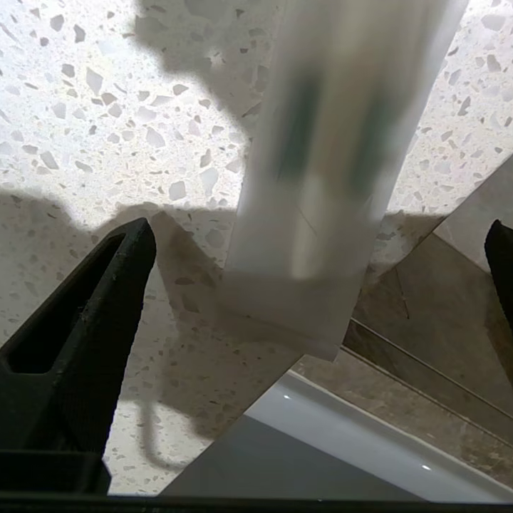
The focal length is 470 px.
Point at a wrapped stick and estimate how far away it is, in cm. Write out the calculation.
Location: (325, 179)
Endpoints: (255, 131), (395, 183)
Size in the image = sqrt((395 - 255)^2 + (183 - 131)^2) = 149 px
Real size: about 3.9 cm
Depth = focal length * real size / size in the image = 470 * 3.9 / 149 = 12.3 cm
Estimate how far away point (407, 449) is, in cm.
55.0
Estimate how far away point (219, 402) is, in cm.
17.6
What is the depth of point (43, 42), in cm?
10.8
